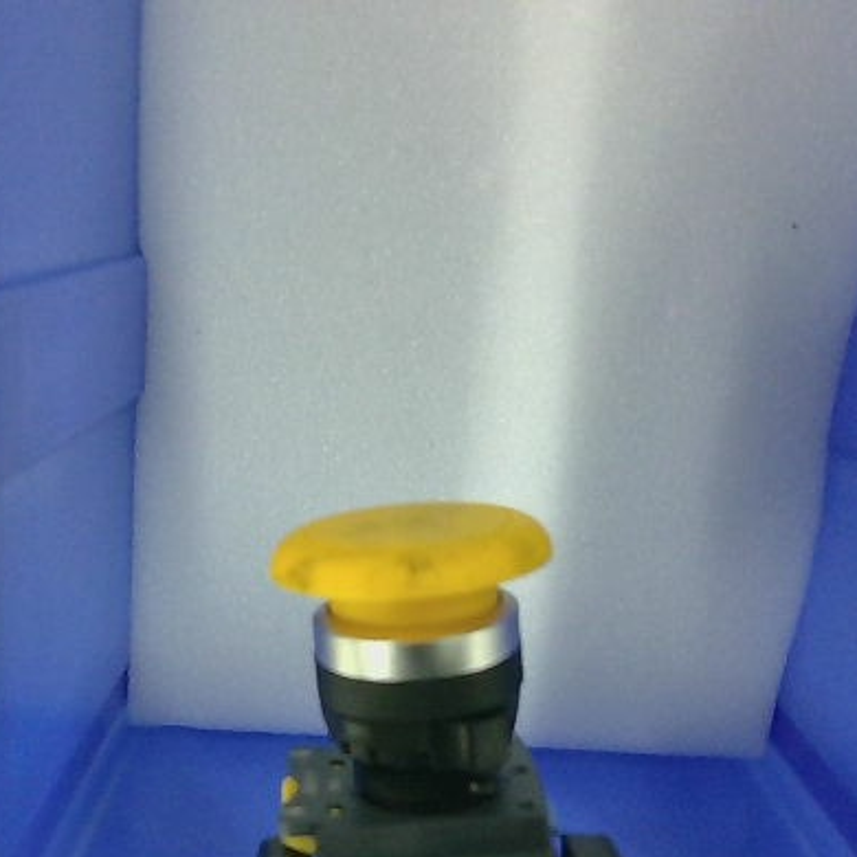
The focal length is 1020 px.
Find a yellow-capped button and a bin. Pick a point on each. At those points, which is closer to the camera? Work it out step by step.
Yellow-capped button: pixel (403, 572), depth: about 14.1 cm
Bin: pixel (75, 840), depth: about 23.1 cm
Compare the depths: 14.1 < 23.1
Closer: yellow-capped button
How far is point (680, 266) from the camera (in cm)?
24.4
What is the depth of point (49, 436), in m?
0.19
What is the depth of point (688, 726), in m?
0.28
